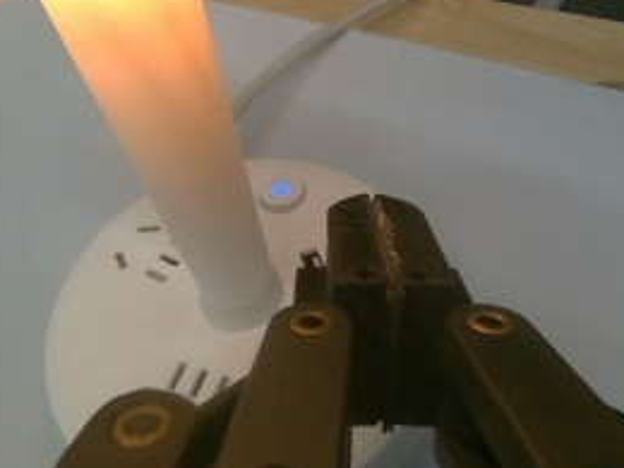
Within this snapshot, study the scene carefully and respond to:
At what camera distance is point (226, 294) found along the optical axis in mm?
136

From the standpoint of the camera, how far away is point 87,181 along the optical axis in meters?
0.230

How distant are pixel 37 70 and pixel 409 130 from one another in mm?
210

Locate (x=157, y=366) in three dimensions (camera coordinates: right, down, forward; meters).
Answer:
(-0.041, 0.035, 0.141)

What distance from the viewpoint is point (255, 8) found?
1.125ft

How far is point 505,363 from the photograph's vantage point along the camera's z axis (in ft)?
0.206

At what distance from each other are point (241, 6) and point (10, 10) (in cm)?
15.0

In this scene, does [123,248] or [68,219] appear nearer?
[123,248]

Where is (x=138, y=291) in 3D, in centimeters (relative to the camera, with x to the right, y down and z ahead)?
(-5.1, 1.7, 15.6)

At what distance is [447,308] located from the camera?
0.073m

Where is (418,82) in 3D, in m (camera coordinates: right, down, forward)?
(0.053, -0.075, 0.254)

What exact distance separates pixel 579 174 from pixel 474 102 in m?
0.059

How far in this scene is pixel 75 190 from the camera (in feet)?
0.746

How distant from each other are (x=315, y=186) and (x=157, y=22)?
0.104 metres

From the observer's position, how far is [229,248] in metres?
0.123

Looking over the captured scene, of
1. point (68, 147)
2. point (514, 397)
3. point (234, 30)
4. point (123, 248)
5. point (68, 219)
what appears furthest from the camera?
point (234, 30)

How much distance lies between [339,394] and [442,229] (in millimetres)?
149

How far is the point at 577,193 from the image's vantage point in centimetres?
20.2

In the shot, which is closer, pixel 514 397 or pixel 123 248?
pixel 514 397

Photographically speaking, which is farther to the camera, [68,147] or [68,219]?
[68,147]

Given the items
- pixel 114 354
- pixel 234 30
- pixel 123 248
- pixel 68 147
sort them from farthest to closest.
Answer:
pixel 234 30
pixel 68 147
pixel 123 248
pixel 114 354

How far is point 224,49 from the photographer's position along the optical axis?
28.7 cm

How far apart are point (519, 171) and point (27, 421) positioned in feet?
0.653
